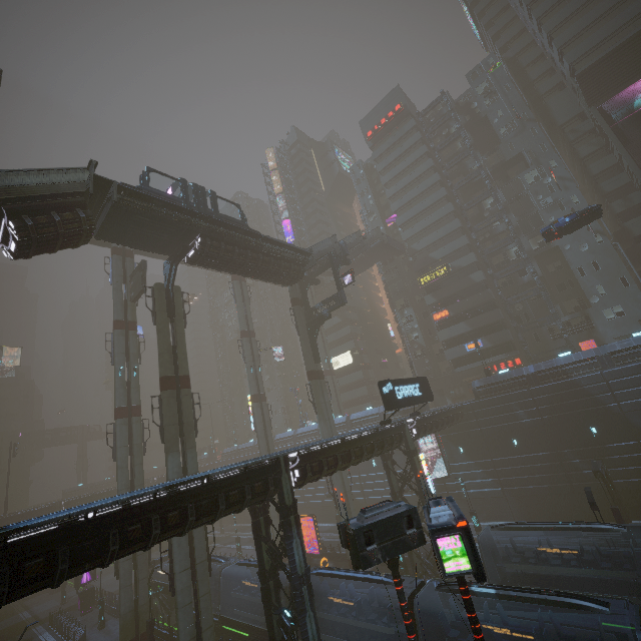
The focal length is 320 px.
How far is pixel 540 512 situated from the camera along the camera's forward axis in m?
30.9

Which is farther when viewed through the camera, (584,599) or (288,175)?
(288,175)

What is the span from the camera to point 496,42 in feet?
168

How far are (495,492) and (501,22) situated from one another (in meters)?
68.4

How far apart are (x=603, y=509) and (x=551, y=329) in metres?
22.0

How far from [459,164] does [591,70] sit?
1751 centimetres

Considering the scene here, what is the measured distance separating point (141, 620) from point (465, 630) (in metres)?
26.0

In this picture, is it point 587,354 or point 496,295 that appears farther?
point 496,295

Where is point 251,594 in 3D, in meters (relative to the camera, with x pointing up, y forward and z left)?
(-18.82, 22.02, 4.71)

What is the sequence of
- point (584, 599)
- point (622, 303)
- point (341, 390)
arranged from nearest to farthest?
point (584, 599)
point (622, 303)
point (341, 390)

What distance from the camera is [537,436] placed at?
31.6 meters

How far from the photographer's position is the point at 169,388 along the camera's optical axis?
24.0 m

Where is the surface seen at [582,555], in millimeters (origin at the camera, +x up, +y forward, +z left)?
(-12275, 16750, -13688)

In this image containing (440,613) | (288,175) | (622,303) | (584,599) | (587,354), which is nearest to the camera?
(584,599)

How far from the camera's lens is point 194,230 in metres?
24.8

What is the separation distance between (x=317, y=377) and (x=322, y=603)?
1990 cm

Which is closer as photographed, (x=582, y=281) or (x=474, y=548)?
(x=474, y=548)

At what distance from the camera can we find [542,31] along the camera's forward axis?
42.3 m

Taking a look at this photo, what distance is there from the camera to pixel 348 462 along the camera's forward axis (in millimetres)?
20484

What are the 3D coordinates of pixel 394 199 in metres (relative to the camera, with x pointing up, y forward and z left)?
(21.28, 56.50, -12.98)

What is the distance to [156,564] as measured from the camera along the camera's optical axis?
31.8 meters

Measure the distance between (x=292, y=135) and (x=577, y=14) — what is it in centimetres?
5648

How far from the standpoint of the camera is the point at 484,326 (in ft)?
147
